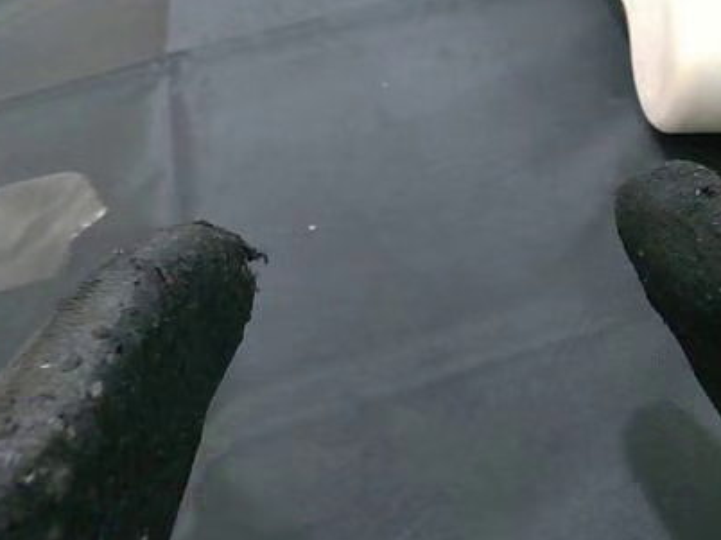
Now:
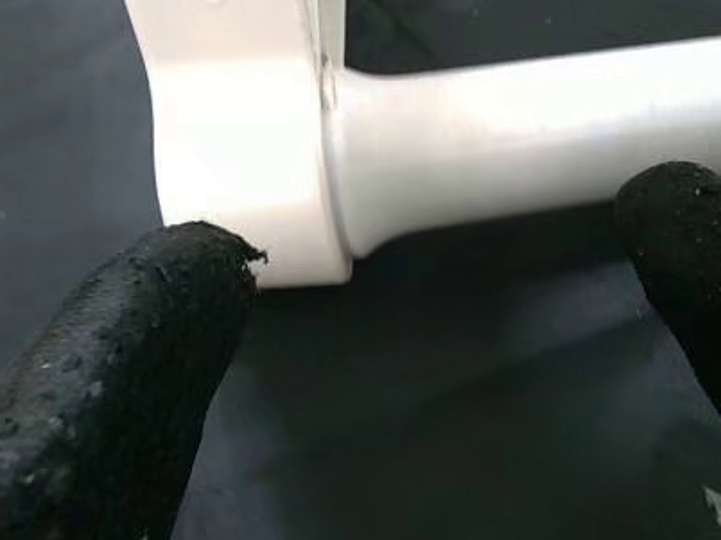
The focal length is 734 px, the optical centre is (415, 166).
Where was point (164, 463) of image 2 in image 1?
on the gripper
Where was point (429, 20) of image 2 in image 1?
out of view
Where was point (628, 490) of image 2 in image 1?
out of view
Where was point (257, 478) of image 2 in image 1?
out of view
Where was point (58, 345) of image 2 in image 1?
on the gripper
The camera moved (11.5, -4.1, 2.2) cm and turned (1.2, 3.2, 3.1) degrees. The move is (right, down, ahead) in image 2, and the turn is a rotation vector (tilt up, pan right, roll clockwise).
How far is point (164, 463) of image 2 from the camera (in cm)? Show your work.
Match in image 1: it moves with the camera, so can't triangulate
Depth ~ 7.3 cm
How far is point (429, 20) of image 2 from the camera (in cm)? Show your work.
Match in image 1: out of view, so can't triangulate
Depth ~ 31.8 cm
